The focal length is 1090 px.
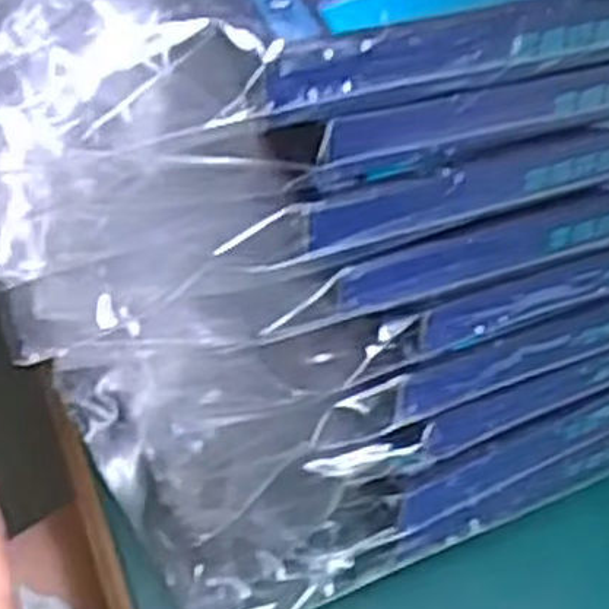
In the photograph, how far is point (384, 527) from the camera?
288 mm

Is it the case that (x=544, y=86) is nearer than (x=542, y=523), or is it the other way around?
(x=544, y=86)

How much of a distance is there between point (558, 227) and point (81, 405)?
0.145 metres

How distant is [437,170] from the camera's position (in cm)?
24.0

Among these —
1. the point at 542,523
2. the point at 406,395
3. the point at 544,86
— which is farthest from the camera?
the point at 542,523

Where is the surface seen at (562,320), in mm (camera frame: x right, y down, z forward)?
(67, 4, 278)

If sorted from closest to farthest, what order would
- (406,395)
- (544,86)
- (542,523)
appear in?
(544,86)
(406,395)
(542,523)

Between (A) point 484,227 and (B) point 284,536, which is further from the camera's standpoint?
(B) point 284,536

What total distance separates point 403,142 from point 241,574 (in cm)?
12.7

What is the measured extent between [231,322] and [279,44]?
2.77 inches

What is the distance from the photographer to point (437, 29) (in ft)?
0.726

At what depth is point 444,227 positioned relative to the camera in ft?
0.813

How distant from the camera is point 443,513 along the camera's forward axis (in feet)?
0.962

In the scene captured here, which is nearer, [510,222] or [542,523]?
[510,222]

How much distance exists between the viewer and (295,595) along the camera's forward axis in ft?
0.942

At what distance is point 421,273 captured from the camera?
25.2 centimetres

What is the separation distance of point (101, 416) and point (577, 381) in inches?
5.33

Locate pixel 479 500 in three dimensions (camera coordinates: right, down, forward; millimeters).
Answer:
(49, 54, 298)

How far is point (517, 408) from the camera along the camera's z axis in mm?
289

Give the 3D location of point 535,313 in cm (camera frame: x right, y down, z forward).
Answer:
(5.9, 0.2, 27.3)

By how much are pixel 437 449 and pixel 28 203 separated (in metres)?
0.123

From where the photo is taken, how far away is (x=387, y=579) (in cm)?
29.5

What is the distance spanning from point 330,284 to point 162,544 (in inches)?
4.15
